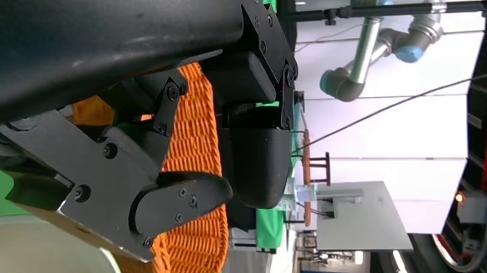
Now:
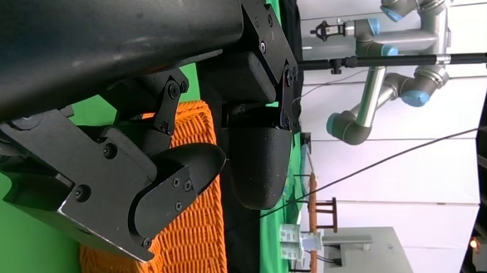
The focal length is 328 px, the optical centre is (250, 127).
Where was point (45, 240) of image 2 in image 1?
hidden
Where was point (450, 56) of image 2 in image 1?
[446, 5]
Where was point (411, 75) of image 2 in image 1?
[406, 31]
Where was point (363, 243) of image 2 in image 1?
[355, 196]
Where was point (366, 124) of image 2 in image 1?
[360, 81]
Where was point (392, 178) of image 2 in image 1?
[384, 135]
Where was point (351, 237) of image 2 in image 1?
[344, 191]
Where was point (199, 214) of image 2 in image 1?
[197, 160]
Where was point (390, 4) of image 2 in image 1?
out of view
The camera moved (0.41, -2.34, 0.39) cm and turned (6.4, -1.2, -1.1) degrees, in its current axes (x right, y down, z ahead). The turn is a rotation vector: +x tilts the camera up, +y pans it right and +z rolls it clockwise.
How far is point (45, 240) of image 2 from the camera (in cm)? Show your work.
Same point in image 1: hidden, so can't triangulate
Estimated depth ≈ 26.8 cm
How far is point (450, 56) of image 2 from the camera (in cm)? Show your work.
Same point in image 1: (446, 5)
Lens distortion: small
Corrected for the turn = (446, 5) rotated by (-6.4, 1.2, 1.1) degrees = (451, 48)
Disparity in y = 48 − 56 = -8 px, too small to triangulate
Estimated depth ≈ 76.1 cm
